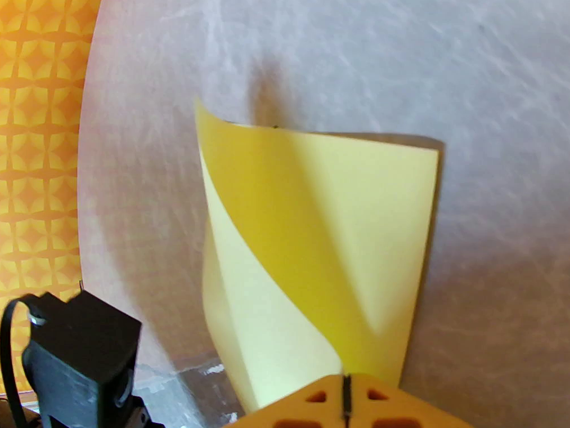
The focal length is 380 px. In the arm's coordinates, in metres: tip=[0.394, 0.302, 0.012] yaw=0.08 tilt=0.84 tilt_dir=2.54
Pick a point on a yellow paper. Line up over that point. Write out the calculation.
Yellow paper: at (315, 252)
Going straight down, the gripper lands at: (359, 372)
Offset right in the image ≈ -0.012 m
Offset up in the image ≈ 0.033 m
Image right, in the arm's axes = (cos(yaw), sin(yaw)) = (cos(0.08), sin(0.08)) = (0.997, 0.080)
Image up, in the arm's axes = (-sin(yaw), cos(yaw)) = (-0.080, 0.997)
Move = offset right · image right + offset up · image up = -0.012 · (0.997, 0.080) + 0.033 · (-0.080, 0.997) = (-0.015, 0.032) m
Target = tip + move = (0.394, 0.302) + (-0.015, 0.032) = (0.379, 0.334) m
Distance to move = √((-0.015)² + 0.032²) = 0.035 m
Lined up before moving (within 0.02 m)? 0.035 ≥ 0.02, so no
